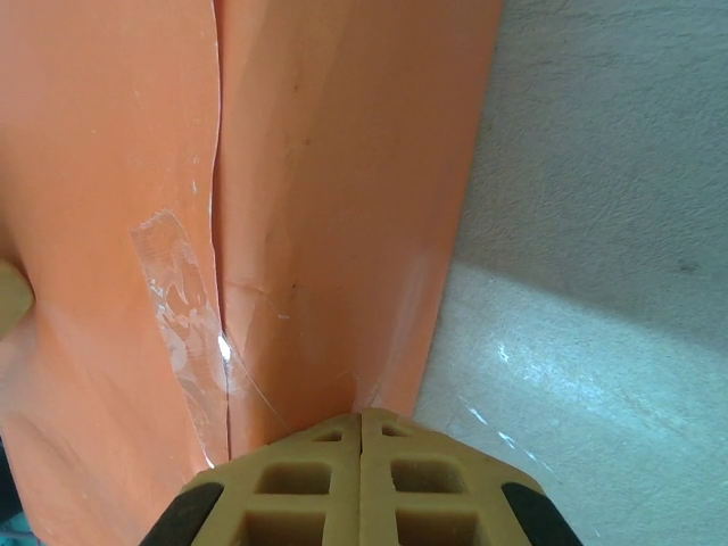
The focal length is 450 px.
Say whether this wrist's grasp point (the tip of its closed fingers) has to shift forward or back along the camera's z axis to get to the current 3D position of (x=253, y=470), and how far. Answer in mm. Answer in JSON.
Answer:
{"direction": "back", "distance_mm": 26}

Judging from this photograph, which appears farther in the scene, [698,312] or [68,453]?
[68,453]

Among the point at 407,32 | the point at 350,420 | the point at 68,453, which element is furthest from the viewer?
the point at 68,453

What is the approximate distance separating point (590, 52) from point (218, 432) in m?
0.102

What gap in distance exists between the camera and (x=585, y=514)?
0.404ft

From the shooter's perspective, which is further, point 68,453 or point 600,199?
point 68,453

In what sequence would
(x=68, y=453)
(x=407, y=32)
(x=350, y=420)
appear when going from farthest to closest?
1. (x=68, y=453)
2. (x=350, y=420)
3. (x=407, y=32)

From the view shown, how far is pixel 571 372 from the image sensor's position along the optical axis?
11.3 cm

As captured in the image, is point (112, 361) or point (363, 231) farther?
point (112, 361)

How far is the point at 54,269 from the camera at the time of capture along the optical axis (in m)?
0.104

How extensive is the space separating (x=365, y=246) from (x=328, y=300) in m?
0.011

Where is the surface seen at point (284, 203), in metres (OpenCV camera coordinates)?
(-0.010, -0.009, 0.058)

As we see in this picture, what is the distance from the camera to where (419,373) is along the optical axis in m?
0.134

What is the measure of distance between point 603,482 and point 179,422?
0.352 ft

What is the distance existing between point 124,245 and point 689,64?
109 mm

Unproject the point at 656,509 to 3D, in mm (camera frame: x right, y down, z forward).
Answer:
(74, 60, 111)

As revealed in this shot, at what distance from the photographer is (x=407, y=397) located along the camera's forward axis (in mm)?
130

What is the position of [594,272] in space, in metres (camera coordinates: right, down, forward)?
(0.054, 0.000, 0.103)

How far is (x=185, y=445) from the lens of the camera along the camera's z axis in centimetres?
8.7

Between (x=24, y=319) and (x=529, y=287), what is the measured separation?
0.465 ft

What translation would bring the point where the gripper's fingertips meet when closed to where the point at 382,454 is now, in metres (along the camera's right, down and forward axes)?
(0.003, -0.004, -0.021)

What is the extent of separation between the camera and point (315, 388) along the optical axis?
7.5 centimetres

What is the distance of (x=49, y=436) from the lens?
5.69 inches

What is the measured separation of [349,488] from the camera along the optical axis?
6.3 cm

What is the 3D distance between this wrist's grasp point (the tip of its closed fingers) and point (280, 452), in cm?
2.5

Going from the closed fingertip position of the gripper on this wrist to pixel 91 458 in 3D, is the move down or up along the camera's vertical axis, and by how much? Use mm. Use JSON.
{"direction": "down", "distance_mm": 21}

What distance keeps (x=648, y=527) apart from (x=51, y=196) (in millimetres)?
162
